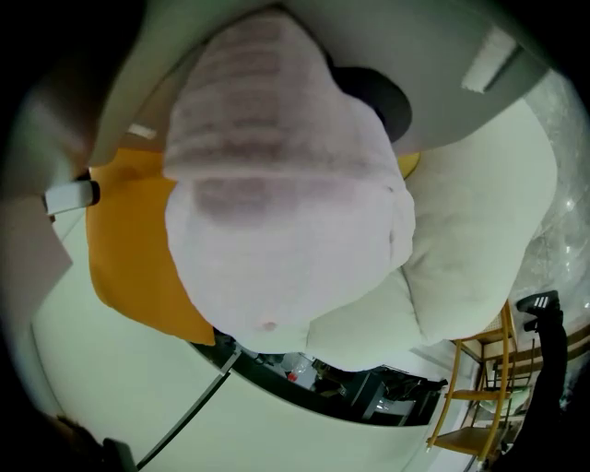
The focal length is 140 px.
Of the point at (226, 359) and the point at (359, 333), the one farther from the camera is the point at (226, 359).
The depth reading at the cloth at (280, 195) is 4.9cm.
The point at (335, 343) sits 24.4cm from the camera.
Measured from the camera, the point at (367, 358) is 20.9cm away.
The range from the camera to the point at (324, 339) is 25.8cm.
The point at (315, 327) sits 27.7cm from the camera.
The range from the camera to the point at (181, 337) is 22.9cm.
